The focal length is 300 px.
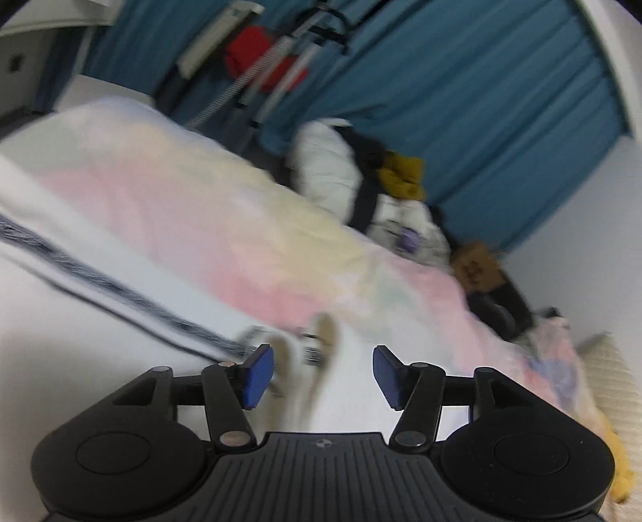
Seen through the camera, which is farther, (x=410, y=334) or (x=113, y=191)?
(x=410, y=334)

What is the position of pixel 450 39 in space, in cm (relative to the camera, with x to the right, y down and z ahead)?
(60.8, -121.3, 103.5)

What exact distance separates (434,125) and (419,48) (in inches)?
17.07

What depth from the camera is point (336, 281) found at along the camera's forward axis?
442mm

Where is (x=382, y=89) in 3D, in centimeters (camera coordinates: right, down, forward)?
(26.4, -94.1, 123.3)

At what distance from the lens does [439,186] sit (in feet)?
5.303

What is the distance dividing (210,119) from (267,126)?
28.4 centimetres

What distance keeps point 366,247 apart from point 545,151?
1778 mm

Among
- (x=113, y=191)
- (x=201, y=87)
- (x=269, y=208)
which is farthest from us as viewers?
(x=201, y=87)

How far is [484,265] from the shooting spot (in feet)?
5.410

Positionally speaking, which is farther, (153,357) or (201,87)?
(201,87)

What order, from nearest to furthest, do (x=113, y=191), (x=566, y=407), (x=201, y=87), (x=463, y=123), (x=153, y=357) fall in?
(x=153, y=357)
(x=113, y=191)
(x=566, y=407)
(x=201, y=87)
(x=463, y=123)

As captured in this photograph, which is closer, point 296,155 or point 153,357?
point 153,357

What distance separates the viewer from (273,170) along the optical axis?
1239mm

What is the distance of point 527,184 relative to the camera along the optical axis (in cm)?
160.7

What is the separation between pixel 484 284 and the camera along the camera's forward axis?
1684 mm

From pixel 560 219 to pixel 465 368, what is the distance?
1967mm

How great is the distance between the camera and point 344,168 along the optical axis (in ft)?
3.524

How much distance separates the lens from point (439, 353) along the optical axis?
0.510 meters

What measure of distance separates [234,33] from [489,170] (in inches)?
60.46

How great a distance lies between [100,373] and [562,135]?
230.6cm

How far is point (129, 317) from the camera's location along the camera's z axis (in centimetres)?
15.0

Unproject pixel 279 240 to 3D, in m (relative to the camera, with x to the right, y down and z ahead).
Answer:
(-0.065, -0.055, 0.393)
